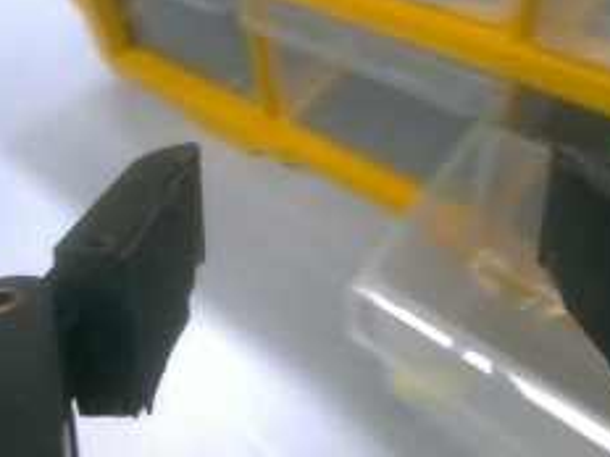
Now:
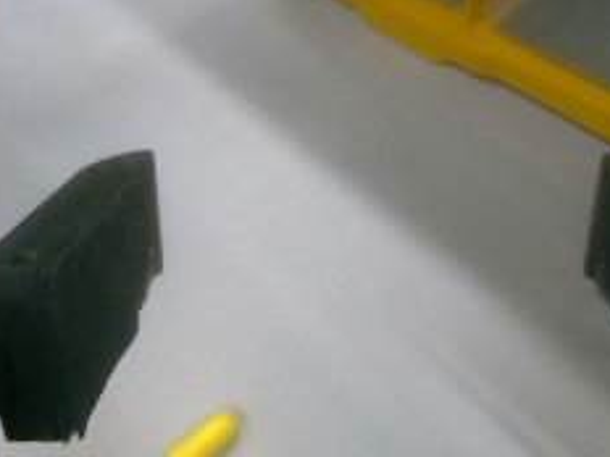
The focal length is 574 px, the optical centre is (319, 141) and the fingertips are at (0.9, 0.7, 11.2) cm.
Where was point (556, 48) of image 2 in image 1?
[339, 137]
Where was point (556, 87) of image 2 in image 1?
[342, 172]
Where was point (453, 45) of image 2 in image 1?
[261, 138]
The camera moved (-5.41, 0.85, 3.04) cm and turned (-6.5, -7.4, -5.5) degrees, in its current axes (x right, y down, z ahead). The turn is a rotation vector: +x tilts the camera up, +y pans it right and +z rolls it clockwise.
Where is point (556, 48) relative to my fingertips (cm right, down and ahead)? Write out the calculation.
In image 1: (339, 137)
Lens distortion: small
Without the rotation = (339, 137) rotated by (6.5, 7.4, 5.5) degrees = (418, 77)
Shift in x = 418 - 556 = -138 px
Pixels from centre = 418 - 319 = 99 px
Depth = (focal length · move right - pixels from centre · move ahead) / shift = (574 · (-5.41) - 99 · 3.04) / (-138) = (-3105.34 - 300.96) / (-138) = -3406.3 / (-138) = 24.7 cm
Right of the camera = (x - centre x) · depth / focal length = (556 - 319) · 24.7 / 574 = 10.2 cm
Down from the camera = (y - centre y) · depth / focal length = (48 - 141) · 24.7 / 574 = -4.0 cm
From the fingertips = (right, down, depth) - fingertips = (10.2, -4.0, 24.7) - (0.9, 0.7, 11.2) = (9.3, -4.7, 13.5) cm
Would closing now pinch that exact spot? no
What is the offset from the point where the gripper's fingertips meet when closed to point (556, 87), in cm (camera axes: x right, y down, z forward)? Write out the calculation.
In image 1: (342, 172)
Lens distortion: small
Without the rotation = (342, 172) rotated by (6.5, 7.4, 5.5) degrees = (417, 112)
Shift in x = 417 - 556 = -139 px
Pixels from centre = 417 - 319 = 98 px
Depth = (focal length · move right - pixels from centre · move ahead) / shift = (574 · (-5.41) - 98 · 3.04) / (-139) = (-3105.34 - 297.92) / (-139) = -3403.26 / (-139) = 24.5 cm
Right of the camera = (x - centre x) · depth / focal length = (556 - 319) · 24.5 / 574 = 10.1 cm
Down from the camera = (y - centre y) · depth / focal length = (87 - 141) · 24.5 / 574 = -2.3 cm
From the fingertips = (right, down, depth) - fingertips = (10.1, -2.3, 24.5) - (0.9, 0.7, 11.2) = (9.2, -3.0, 13.3) cm
Would closing now pinch that exact spot? no
